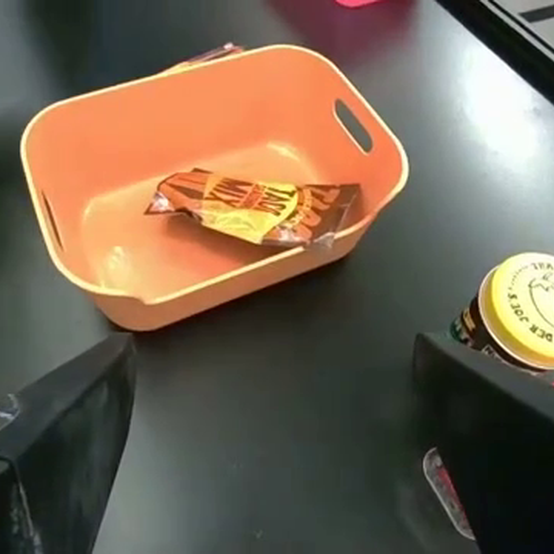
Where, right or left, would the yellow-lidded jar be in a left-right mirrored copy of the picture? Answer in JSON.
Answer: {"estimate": "left"}
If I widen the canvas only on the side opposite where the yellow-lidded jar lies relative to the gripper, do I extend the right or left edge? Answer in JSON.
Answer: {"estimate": "left"}
